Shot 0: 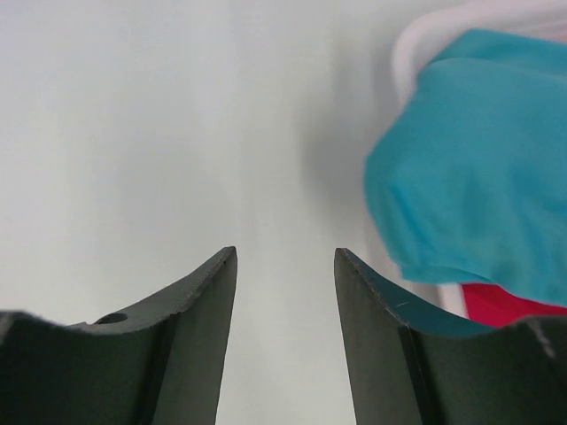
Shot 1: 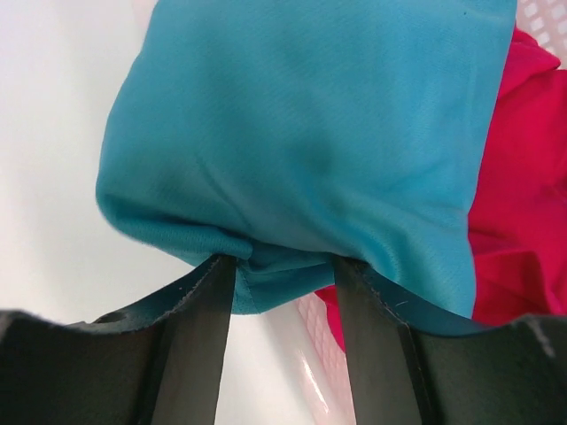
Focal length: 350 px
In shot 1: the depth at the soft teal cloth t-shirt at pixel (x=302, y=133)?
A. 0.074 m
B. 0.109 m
B
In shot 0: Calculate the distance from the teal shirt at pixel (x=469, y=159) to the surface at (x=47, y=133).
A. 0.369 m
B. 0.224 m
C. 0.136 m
A
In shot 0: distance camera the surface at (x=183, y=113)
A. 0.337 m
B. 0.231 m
A
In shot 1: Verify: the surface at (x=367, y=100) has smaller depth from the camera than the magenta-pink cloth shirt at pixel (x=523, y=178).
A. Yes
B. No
A
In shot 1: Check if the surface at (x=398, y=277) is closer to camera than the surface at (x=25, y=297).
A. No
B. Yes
B
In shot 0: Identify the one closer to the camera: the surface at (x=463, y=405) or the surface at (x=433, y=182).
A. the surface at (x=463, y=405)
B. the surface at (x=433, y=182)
A
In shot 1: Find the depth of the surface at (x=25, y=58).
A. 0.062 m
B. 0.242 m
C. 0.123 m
B
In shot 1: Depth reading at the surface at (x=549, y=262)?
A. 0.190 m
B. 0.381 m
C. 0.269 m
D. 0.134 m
A
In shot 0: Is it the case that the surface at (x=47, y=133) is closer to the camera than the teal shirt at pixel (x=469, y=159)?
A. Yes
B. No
B
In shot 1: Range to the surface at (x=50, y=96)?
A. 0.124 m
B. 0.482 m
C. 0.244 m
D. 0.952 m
C
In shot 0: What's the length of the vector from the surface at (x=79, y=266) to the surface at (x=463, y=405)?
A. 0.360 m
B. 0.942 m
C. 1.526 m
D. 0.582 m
A
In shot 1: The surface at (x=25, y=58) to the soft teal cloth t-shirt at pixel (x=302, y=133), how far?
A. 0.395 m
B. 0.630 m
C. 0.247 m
C
